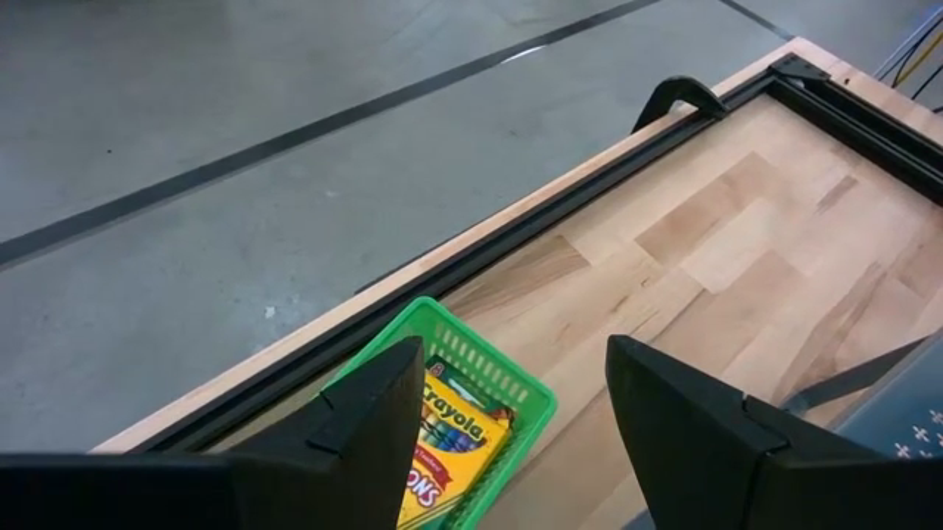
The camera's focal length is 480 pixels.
### Determine the lateral and vertical displacement of the end effector required to align it with the crayon box near (441, 440) in the tool frame. Roughly is fine.
It needs 3 centimeters left and 14 centimeters down.

### So how far away from us is the crayon box near (441, 440) in this picture? Roughly is fine.
Somewhere near 29 centimeters.

